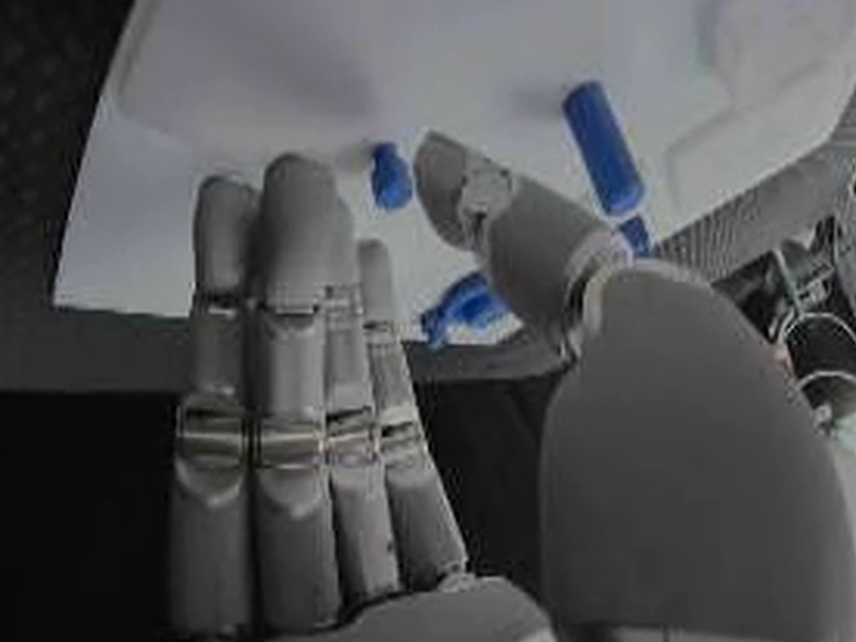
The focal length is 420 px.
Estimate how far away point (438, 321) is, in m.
0.294
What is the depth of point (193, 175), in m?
0.114
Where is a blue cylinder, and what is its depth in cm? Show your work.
Position in the image: (587, 110)
Edges: (579, 89), (628, 210)
Size in the image = sqrt((628 - 579)**2 + (210 - 89)**2) = 131 px
Physical size ~ 3.9 cm
Distance = focal length * physical size / size in the image = 420 * 3.9 / 131 = 12.5 cm
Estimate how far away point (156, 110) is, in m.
0.082
